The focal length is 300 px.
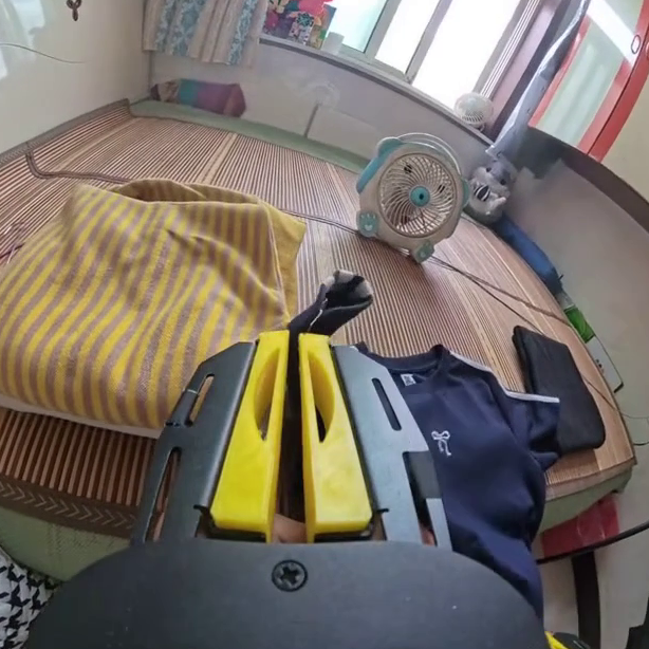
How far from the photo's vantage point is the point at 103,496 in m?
0.197

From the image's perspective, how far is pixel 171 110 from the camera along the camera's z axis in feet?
3.316

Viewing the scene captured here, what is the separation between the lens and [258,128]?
1.174m

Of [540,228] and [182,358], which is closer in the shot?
[182,358]

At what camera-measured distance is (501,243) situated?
4.610 feet

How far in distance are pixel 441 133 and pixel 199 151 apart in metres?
1.308

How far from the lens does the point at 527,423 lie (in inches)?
19.32

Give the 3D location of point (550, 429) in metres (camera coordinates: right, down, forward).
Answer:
(0.443, 0.190, 0.461)

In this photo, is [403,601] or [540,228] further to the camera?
[540,228]

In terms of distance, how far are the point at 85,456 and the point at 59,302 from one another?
0.507ft

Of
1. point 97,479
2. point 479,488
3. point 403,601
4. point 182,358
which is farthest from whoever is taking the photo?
point 479,488

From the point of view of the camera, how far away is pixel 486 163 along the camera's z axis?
149.2cm

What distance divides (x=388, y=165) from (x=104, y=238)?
24.33 inches

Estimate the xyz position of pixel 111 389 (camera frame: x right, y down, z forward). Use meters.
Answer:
(-0.133, 0.039, 0.153)

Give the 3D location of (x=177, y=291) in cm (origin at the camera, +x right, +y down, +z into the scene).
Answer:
(-12.3, -3.0, 23.0)

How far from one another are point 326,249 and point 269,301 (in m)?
0.380

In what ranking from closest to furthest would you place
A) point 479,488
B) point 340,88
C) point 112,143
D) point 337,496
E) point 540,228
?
point 337,496
point 479,488
point 112,143
point 340,88
point 540,228

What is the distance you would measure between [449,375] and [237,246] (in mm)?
416

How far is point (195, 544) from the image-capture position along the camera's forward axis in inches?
1.76

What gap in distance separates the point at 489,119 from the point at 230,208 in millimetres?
1870

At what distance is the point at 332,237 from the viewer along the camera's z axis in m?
0.654

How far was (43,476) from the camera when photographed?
173 millimetres

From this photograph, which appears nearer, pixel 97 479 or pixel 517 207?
pixel 97 479
